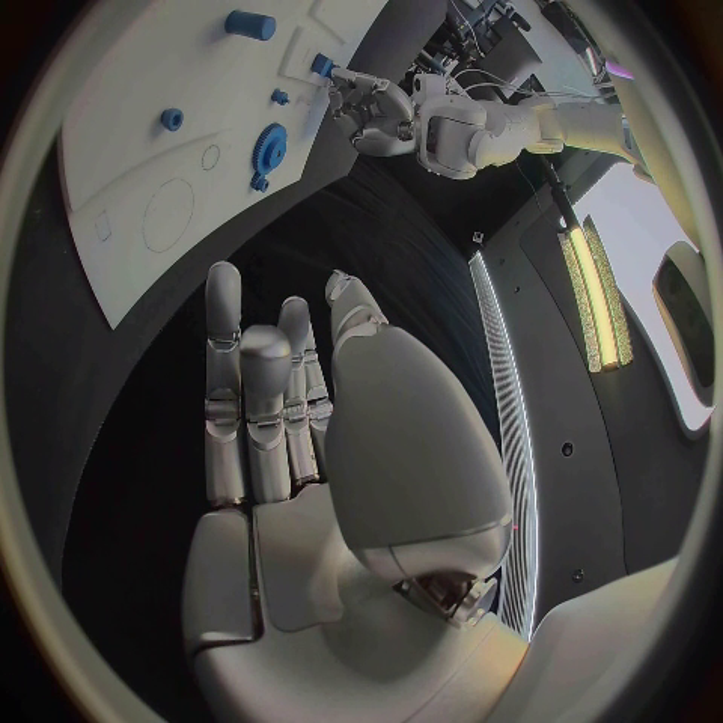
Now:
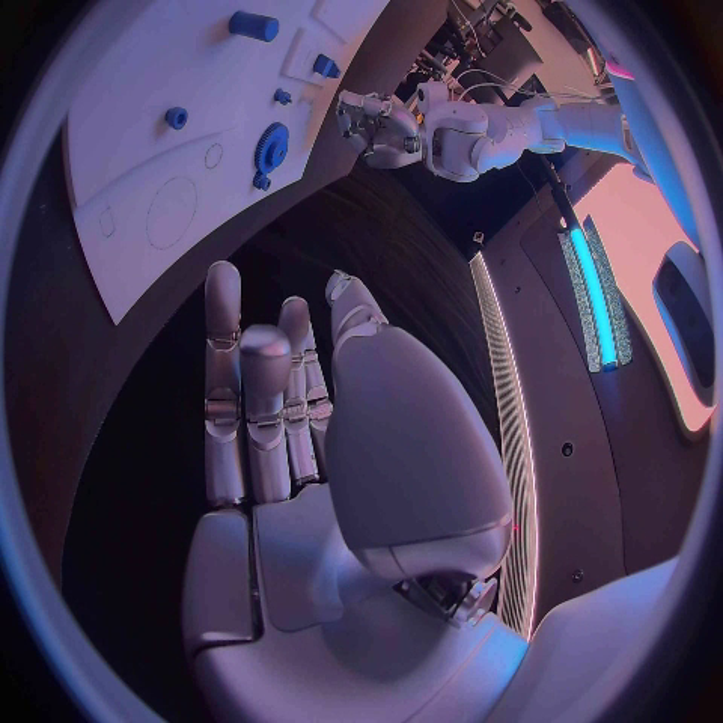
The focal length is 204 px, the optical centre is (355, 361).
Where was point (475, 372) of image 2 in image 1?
[475, 373]
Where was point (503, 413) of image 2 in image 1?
[503, 414]
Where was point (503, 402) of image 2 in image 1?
[503, 403]
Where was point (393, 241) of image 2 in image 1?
[393, 242]
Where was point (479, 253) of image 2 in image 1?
[479, 254]
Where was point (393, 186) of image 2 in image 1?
[393, 186]
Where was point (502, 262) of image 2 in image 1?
[501, 263]
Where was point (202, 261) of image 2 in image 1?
[200, 263]
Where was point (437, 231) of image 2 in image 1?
[436, 231]
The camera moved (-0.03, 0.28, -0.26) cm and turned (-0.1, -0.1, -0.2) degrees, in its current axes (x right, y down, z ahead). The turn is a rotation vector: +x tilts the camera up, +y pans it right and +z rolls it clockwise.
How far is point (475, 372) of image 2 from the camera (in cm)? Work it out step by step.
In image 1: (475, 373)
Lens distortion: too large to triangulate
Depth ≈ 144.7 cm
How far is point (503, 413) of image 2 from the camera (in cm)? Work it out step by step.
In image 1: (503, 414)
Lens distortion: too large to triangulate
Depth ≈ 136.6 cm
